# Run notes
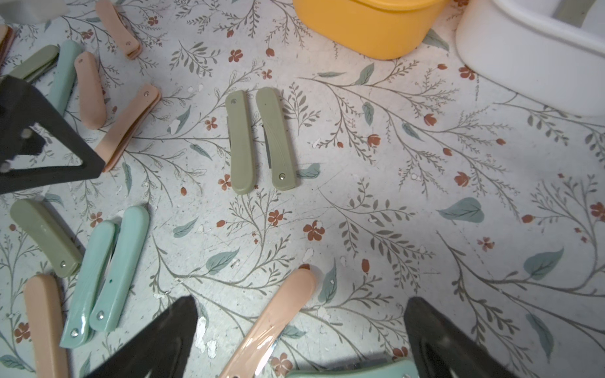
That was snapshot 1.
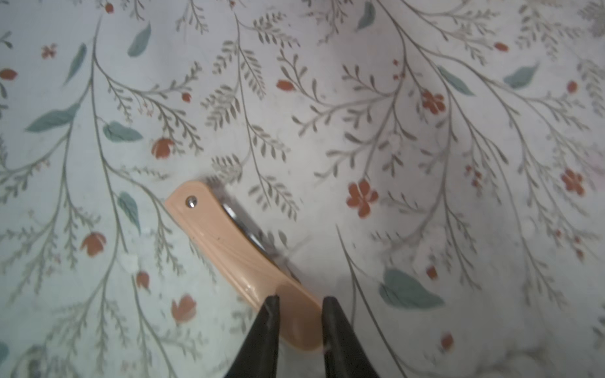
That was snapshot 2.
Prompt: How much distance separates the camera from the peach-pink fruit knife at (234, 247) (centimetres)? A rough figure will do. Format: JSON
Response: {"answer_cm": 11}

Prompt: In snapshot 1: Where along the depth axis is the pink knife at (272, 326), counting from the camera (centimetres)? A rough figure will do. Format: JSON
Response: {"answer_cm": 17}

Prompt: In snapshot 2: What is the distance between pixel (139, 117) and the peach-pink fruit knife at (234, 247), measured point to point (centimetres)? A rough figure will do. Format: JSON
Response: {"answer_cm": 9}

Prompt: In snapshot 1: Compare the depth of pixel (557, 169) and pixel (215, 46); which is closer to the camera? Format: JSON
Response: {"answer": "pixel (557, 169)"}

